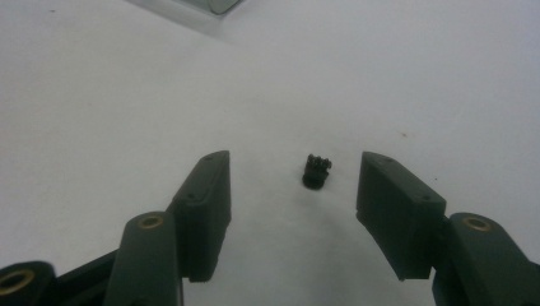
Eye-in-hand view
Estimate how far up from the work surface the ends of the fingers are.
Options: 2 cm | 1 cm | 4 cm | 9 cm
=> 2 cm
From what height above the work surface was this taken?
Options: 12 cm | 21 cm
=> 12 cm
